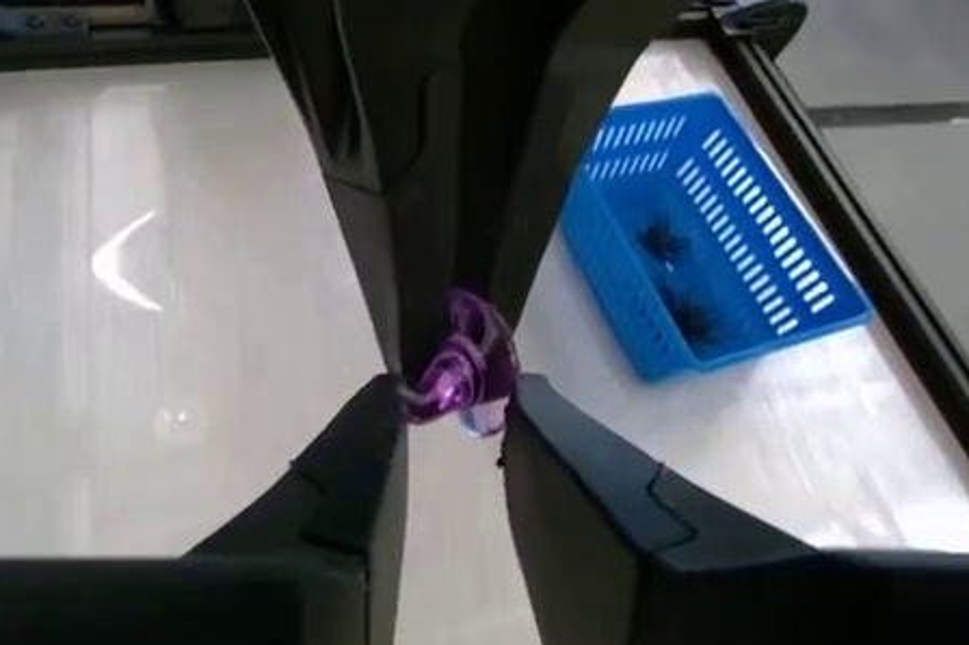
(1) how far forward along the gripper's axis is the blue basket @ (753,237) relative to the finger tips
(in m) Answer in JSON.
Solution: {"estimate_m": 0.284}
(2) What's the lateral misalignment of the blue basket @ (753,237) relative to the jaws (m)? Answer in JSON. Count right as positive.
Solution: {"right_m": 0.184}
